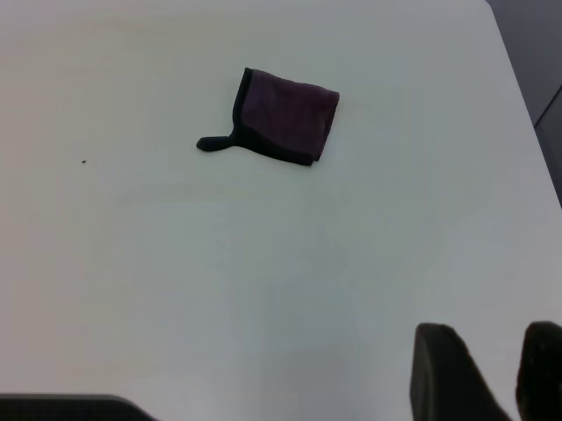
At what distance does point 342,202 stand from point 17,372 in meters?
0.35

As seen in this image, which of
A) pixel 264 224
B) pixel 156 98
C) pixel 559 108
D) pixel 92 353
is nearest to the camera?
pixel 92 353

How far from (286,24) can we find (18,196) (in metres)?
0.40

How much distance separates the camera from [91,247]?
531mm

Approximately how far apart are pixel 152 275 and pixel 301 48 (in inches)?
14.14

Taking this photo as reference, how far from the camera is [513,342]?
0.51m

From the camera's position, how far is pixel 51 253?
0.53 m

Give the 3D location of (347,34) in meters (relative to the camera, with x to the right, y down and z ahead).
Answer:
(0.094, -0.240, 0.713)

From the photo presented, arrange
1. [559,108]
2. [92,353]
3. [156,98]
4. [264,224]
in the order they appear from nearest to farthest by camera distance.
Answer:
[92,353], [264,224], [156,98], [559,108]

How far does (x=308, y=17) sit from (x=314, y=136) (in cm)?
21.8

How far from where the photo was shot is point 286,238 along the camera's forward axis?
550mm

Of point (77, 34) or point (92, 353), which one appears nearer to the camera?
point (92, 353)

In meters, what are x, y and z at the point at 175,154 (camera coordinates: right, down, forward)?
(-0.112, -0.067, 0.594)

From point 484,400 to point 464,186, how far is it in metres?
0.54

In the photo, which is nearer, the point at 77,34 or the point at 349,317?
the point at 349,317

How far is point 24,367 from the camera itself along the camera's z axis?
470 millimetres

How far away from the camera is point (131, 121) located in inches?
24.18

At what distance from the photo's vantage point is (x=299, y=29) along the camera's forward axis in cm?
71.2

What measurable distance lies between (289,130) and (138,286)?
0.782 feet

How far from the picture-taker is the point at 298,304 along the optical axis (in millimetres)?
514

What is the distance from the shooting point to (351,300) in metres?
0.52

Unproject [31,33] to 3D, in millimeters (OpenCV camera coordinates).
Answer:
(-307, -228, 675)

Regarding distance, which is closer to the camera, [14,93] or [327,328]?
[327,328]
